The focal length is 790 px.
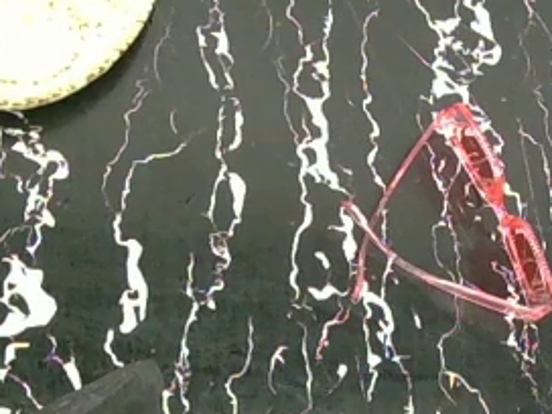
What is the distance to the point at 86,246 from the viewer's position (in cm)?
44.7

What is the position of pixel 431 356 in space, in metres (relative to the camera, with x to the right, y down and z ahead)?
(0.095, 0.091, 0.472)

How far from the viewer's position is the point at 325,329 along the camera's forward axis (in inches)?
18.20

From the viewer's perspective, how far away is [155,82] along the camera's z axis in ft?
1.625

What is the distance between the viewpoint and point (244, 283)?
46.1 cm

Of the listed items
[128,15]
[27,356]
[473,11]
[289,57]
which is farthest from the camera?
[473,11]

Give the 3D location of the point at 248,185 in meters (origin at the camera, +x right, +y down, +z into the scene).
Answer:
(-0.015, -0.012, 0.485)

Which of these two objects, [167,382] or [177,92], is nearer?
[167,382]

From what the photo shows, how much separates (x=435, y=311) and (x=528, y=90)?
19.5cm

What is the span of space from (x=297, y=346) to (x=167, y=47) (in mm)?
199

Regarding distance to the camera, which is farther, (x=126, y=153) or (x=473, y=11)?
(x=473, y=11)

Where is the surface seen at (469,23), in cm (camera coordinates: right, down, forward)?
(14.2, -13.5, 57.9)

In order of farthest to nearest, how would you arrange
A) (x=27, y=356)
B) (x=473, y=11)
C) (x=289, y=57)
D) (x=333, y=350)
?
(x=473, y=11) > (x=289, y=57) > (x=333, y=350) > (x=27, y=356)

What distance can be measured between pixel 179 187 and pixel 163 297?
66 mm

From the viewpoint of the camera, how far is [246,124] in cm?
50.0

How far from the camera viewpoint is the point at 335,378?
452 millimetres

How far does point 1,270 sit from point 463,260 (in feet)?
0.890

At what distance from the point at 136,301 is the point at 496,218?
24.0 cm

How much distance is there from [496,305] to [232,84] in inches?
8.52

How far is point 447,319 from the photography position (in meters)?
0.484

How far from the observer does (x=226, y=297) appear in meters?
0.455

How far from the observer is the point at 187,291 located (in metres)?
0.451
